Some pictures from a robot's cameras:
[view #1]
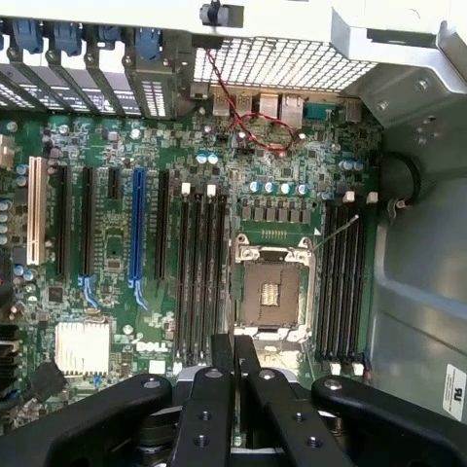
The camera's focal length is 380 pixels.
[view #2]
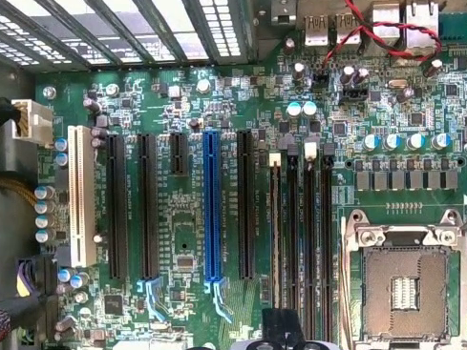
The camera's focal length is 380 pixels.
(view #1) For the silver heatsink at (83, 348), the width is 4 cm.
